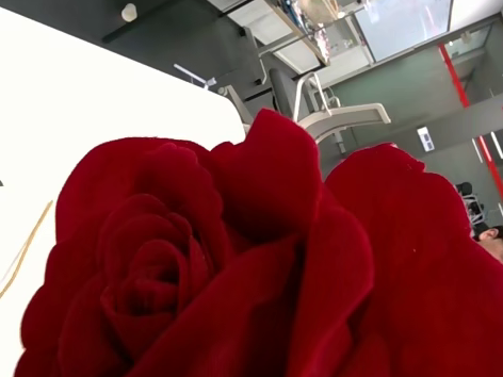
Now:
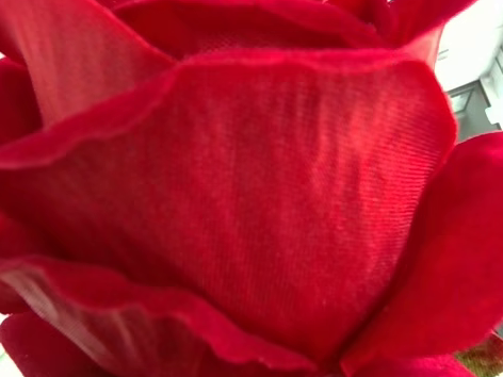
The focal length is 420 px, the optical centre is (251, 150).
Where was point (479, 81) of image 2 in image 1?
[500, 13]
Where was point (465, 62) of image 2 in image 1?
out of view
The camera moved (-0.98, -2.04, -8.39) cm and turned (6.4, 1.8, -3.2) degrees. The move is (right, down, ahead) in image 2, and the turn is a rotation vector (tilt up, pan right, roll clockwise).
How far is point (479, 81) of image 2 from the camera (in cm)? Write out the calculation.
In image 1: (500, 13)
Lens distortion: small
Without the rotation = (500, 13) rotated by (-6.4, -1.8, 3.2) degrees = (482, 78)
Disparity in x = 482 − 479 = 3 px, too small to triangulate
Depth by eye ≈ 483.3 cm
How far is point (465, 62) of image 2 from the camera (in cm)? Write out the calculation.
In image 1: out of view, so can't triangulate
Depth by eye ≈ 437.6 cm
